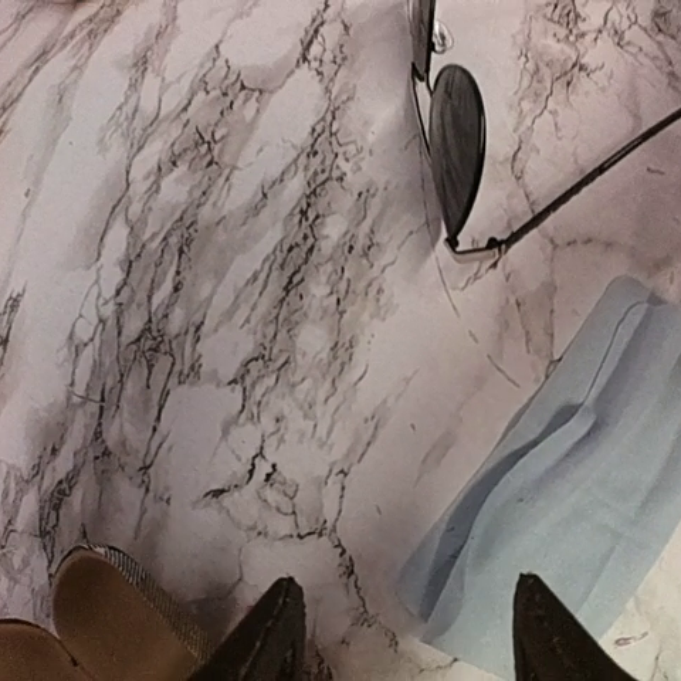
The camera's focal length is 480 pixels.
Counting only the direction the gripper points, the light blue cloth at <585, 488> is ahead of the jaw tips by 4.8cm.
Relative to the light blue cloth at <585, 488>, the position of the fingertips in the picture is lower.
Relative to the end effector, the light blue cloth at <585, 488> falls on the right.
